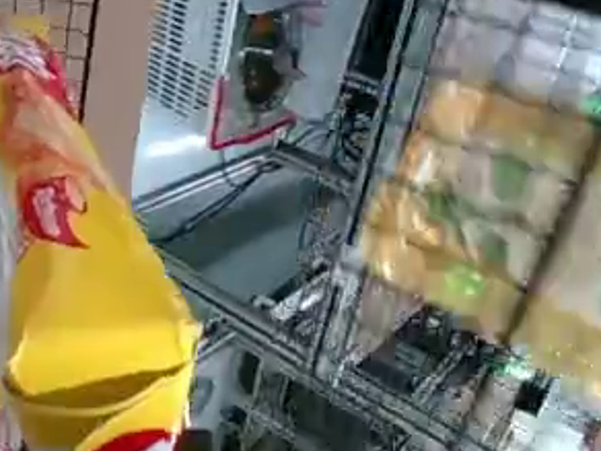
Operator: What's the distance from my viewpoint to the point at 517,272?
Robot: It's 0.191 meters away.
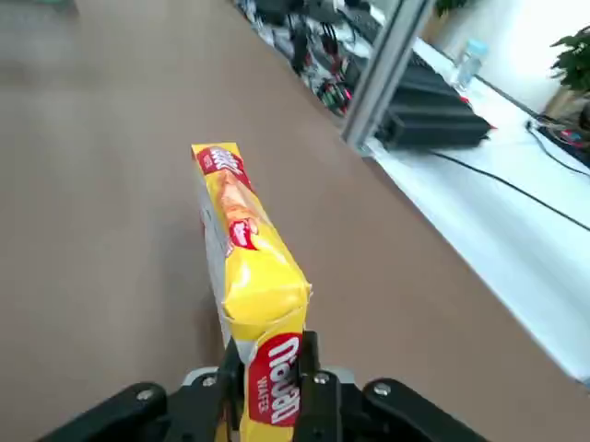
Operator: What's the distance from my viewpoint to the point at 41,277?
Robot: It's 0.314 meters away.
